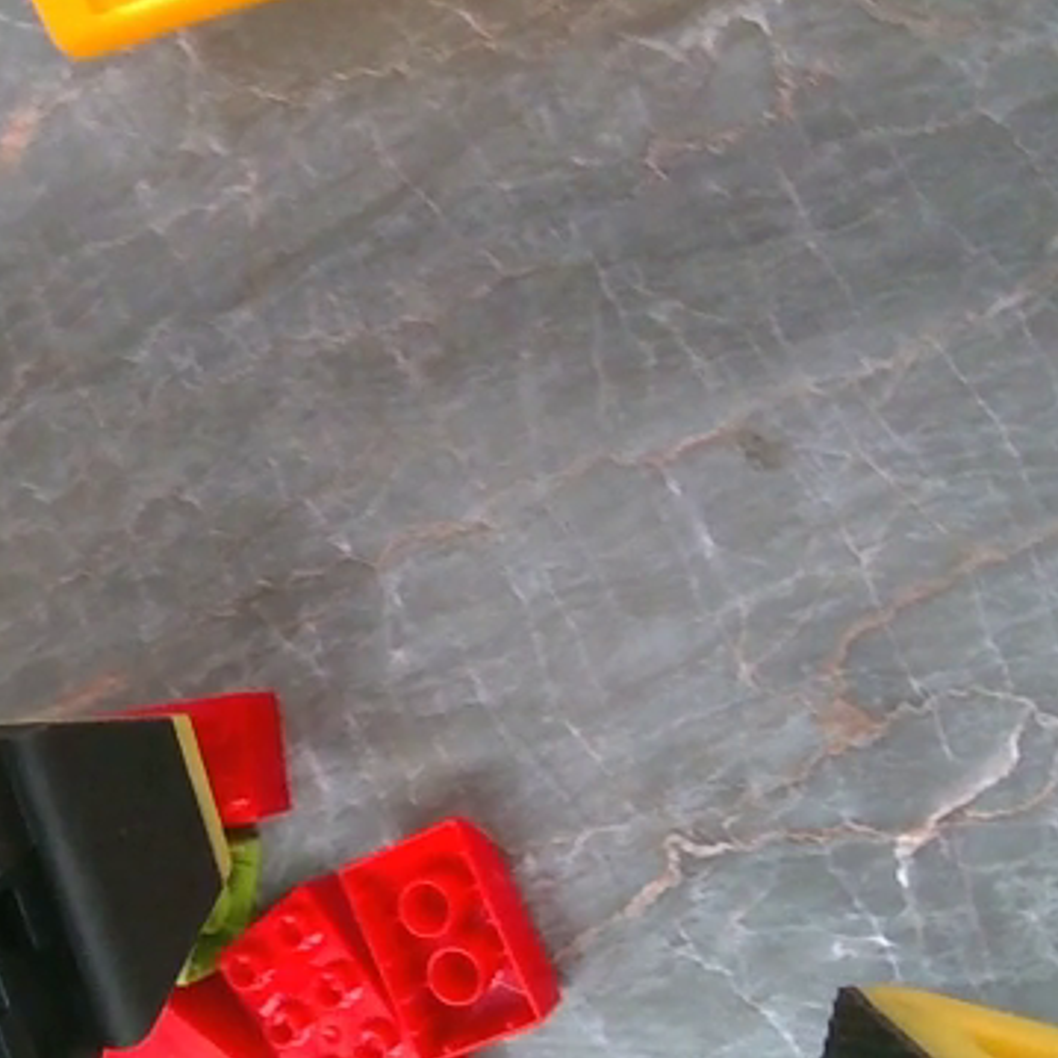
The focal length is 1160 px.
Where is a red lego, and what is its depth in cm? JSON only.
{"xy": [458, 953], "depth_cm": 26.0}
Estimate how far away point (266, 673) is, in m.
0.302
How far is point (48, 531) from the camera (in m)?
0.331
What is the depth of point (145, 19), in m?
0.294
